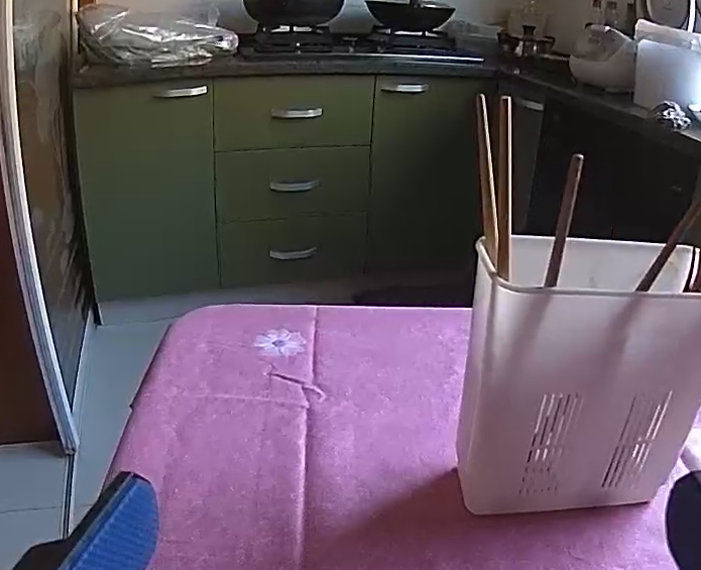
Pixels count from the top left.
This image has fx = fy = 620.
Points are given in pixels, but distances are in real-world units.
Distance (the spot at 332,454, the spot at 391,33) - 75.1in
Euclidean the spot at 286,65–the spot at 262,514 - 60.1in
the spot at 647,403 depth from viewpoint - 12.1in
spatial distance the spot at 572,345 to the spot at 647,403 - 2.7in
